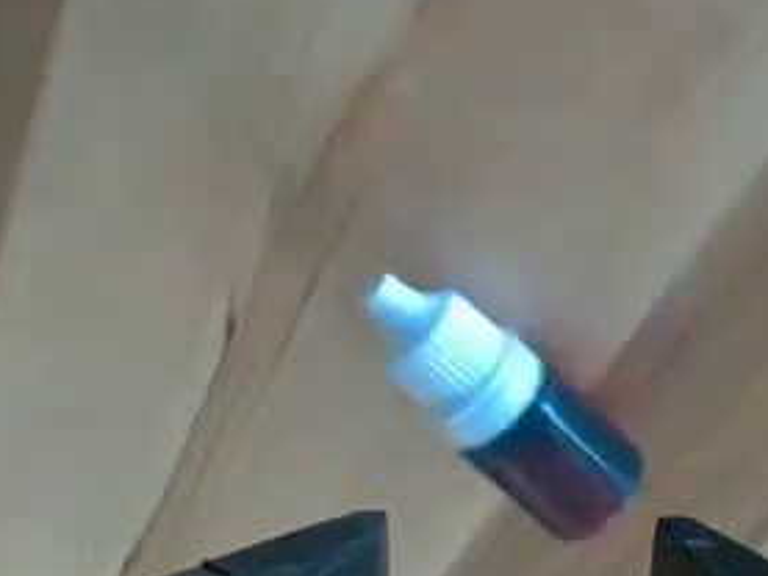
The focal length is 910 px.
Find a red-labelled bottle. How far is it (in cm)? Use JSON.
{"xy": [525, 427], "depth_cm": 12.3}
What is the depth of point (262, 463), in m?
0.152
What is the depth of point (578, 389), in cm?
13.9
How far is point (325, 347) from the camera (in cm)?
13.8
